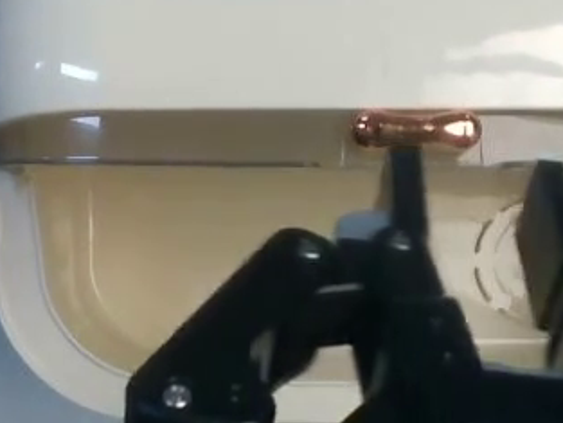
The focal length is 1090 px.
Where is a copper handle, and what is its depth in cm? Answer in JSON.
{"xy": [457, 130], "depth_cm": 37.0}
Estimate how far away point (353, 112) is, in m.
0.371
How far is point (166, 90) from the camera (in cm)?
37.4
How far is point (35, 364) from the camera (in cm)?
49.8
